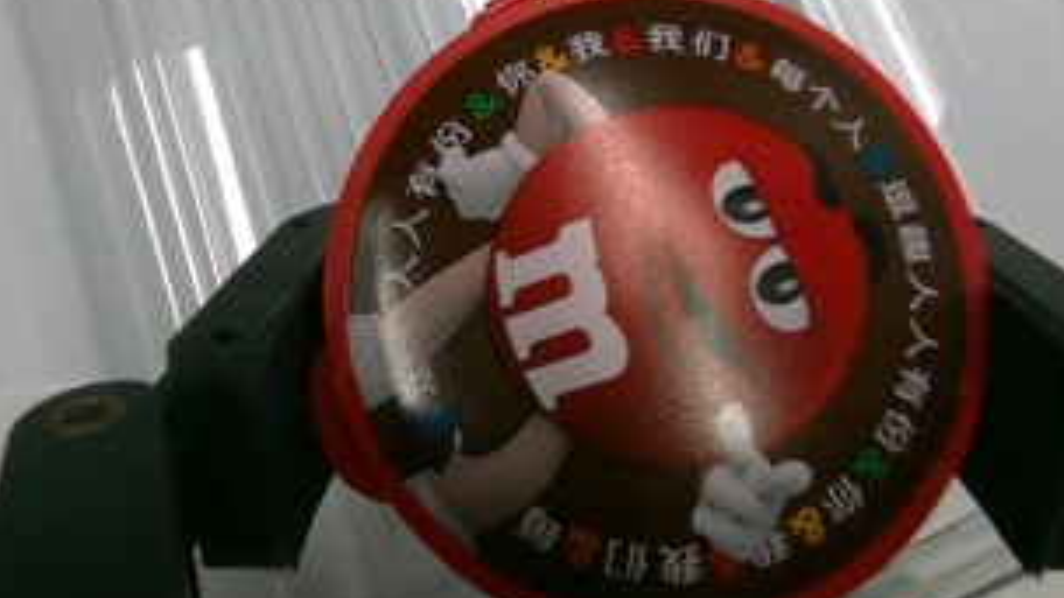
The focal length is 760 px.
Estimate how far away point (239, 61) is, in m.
0.155
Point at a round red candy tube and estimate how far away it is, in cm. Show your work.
Location: (656, 372)
Endpoints: (327, 297), (985, 297)
Size in pixels = 985 - 327 = 658 px
Actual size ≈ 5.6 cm
Distance = focal length × actual size / size in pixels = 760 × 5.6 / 658 = 6.5 cm
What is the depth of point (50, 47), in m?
0.152
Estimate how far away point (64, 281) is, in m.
0.142
